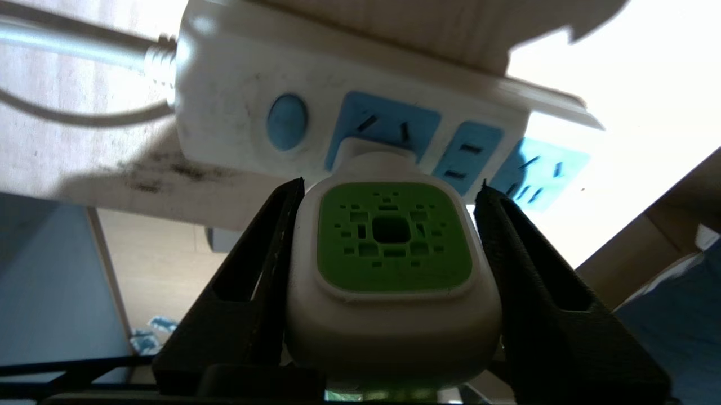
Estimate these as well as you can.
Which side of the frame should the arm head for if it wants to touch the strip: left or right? Left.
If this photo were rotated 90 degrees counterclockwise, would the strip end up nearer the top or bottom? Bottom.
